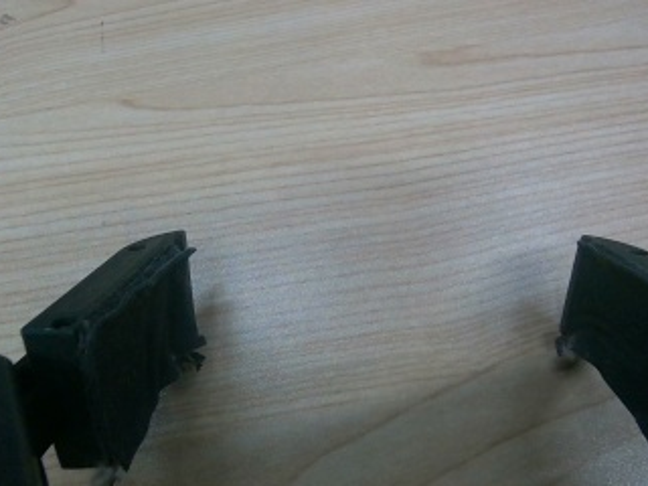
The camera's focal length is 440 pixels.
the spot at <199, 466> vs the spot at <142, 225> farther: the spot at <142, 225>
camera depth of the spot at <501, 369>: 100 millimeters
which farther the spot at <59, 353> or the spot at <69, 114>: the spot at <69, 114>
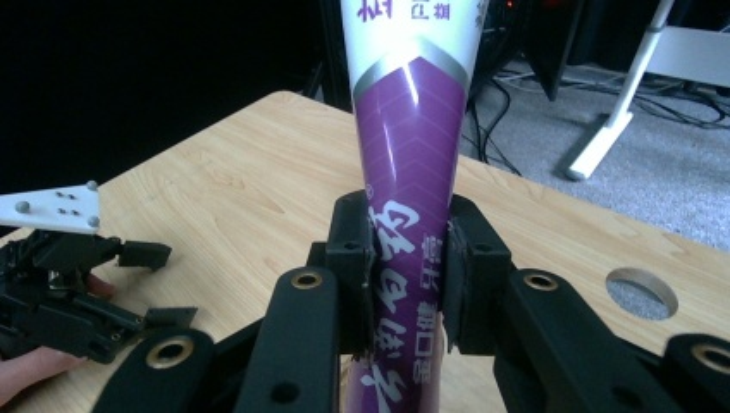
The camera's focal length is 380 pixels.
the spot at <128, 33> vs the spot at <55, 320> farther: the spot at <128, 33>
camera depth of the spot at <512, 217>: 378 millimeters
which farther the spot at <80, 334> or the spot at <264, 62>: the spot at <264, 62>
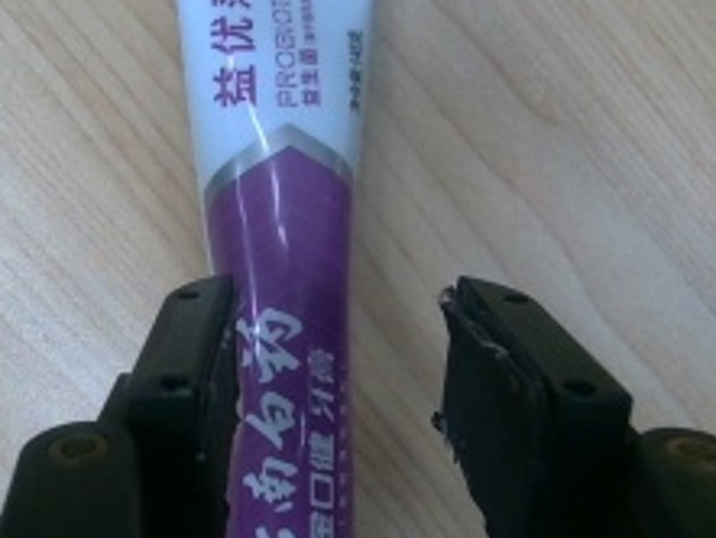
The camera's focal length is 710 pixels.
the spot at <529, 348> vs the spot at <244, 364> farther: the spot at <244, 364>
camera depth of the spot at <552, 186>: 162 millimeters
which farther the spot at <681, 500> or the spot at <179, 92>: the spot at <179, 92>
